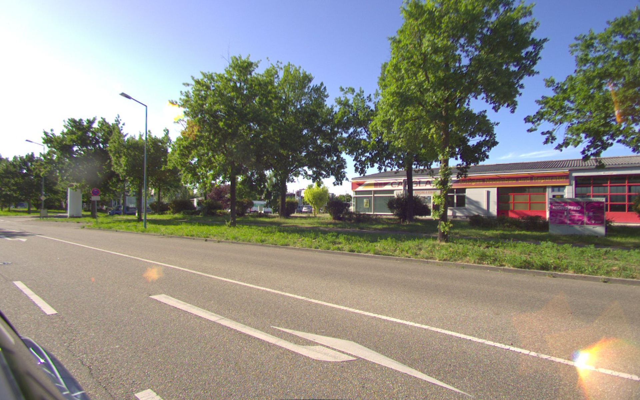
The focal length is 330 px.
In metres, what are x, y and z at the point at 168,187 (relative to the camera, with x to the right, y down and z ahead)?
(-18.62, -1.39, 42.40)

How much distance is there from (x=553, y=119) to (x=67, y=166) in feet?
124

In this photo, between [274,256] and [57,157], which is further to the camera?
[57,157]

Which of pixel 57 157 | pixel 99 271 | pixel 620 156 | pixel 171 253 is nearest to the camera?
pixel 99 271

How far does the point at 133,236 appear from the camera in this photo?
1928 cm

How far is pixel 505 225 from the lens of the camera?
1838cm

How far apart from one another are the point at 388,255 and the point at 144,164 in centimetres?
2322

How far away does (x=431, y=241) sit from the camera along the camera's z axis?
11833mm

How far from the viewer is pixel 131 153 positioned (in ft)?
91.2

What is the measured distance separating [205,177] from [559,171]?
2603cm

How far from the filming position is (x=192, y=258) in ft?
34.1

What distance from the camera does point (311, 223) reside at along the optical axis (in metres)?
25.7

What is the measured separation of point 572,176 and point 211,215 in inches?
1327

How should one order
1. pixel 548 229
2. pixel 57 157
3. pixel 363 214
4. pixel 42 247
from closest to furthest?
pixel 42 247 → pixel 548 229 → pixel 363 214 → pixel 57 157

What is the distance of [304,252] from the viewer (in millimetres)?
12420

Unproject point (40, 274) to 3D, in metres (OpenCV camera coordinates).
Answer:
(-6.11, 1.64, 7.39)

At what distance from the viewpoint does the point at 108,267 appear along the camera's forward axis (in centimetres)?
836

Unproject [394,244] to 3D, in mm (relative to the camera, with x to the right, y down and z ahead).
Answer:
(2741, 1515, 11486)

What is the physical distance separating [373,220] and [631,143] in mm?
13953

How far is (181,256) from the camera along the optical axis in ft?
35.7

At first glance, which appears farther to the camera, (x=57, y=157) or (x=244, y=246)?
(x=57, y=157)

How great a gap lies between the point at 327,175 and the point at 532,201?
54.9 ft

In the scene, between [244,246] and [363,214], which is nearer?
[244,246]
